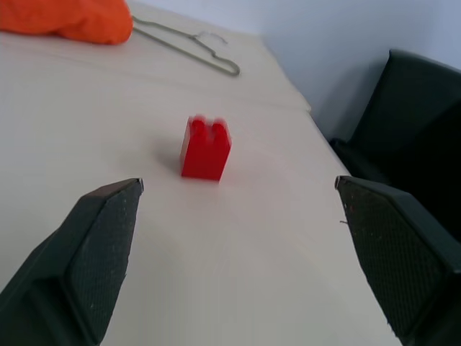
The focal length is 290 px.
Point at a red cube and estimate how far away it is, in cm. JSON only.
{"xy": [205, 148], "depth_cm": 22.2}
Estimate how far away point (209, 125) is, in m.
0.238
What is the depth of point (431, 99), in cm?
77.6
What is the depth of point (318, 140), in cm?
37.4
